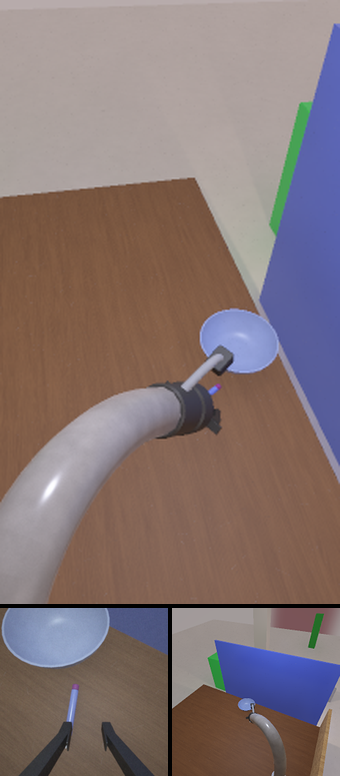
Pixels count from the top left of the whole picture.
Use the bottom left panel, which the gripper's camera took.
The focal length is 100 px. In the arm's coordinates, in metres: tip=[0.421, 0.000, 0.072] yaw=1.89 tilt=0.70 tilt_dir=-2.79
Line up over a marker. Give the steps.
Marker: at (72, 704)
Going straight down, the gripper lands at: (87, 723)
Error right in the picture: about -0.022 m
Error up in the picture: about 0.027 m
Picture right, in the arm's axes = (cos(yaw), sin(yaw)) = (cos(1.89), sin(1.89)) = (-0.314, 0.949)
Picture up, in the arm's axes = (-sin(yaw), cos(yaw)) = (-0.949, -0.314)
Move = error right * picture right + error up * picture up = -0.022 * (-0.314, 0.949) + 0.027 * (-0.949, -0.314) = (-0.019, -0.029) m
Goal = tip + move = (0.421, 0.000) + (-0.019, -0.029) = (0.402, -0.029) m
Length of the move = sqrt((-0.019)^2 + (-0.029)^2) = 0.035 m
Lined up before moving (within 0.02 m)? 0.035 >= 0.02, so no
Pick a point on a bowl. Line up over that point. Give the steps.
Bowl: at (55, 632)
Going straight down, the gripper lands at: (87, 723)
Error right in the picture: about -0.064 m
Error up in the picture: about 0.170 m
Picture right, in the arm's axes = (cos(yaw), sin(yaw)) = (cos(1.89), sin(1.89)) = (-0.314, 0.949)
Picture up, in the arm's axes = (-sin(yaw), cos(yaw)) = (-0.949, -0.314)
Move = error right * picture right + error up * picture up = -0.064 * (-0.314, 0.949) + 0.170 * (-0.949, -0.314) = (-0.141, -0.114) m
Goal = tip + move = (0.421, 0.000) + (-0.141, -0.114) = (0.280, -0.114) m
Length of the move = sqrt((-0.141)^2 + (-0.114)^2) = 0.181 m
Lined up before moving (within 0.02 m)? 0.181 >= 0.02, so no
